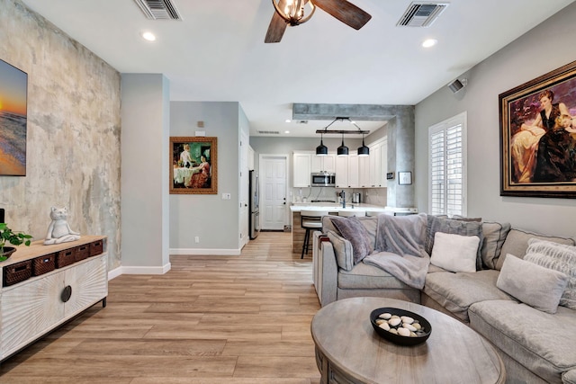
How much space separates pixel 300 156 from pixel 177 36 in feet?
15.9

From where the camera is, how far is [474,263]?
2422 millimetres

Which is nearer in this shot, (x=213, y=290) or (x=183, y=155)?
(x=213, y=290)

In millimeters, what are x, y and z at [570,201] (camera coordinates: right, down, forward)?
(2477, 87, 2211)

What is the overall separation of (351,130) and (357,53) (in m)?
3.51

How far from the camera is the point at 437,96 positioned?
160 inches

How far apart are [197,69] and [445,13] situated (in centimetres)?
286

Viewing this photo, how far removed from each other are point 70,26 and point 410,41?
3542mm

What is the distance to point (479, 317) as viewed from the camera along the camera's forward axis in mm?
1706

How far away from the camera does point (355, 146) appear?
24.6 feet

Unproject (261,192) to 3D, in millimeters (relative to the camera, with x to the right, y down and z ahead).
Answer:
(-773, 26, 7336)

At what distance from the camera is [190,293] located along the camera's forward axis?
2971 millimetres

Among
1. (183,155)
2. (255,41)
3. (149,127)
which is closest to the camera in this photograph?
(255,41)

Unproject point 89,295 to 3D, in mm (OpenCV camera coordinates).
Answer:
(-1866, 973, 2367)

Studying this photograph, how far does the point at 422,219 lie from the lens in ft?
10.0

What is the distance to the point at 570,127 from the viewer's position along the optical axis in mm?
2166

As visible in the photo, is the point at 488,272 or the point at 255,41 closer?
the point at 488,272

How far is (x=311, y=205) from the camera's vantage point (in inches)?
250

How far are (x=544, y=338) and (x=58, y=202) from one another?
13.2ft

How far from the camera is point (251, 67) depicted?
3.31 meters

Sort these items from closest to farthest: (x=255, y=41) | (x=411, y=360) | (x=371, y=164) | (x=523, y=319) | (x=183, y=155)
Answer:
(x=411, y=360)
(x=523, y=319)
(x=255, y=41)
(x=183, y=155)
(x=371, y=164)

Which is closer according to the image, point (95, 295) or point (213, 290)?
point (95, 295)

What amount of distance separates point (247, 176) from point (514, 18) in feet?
15.2
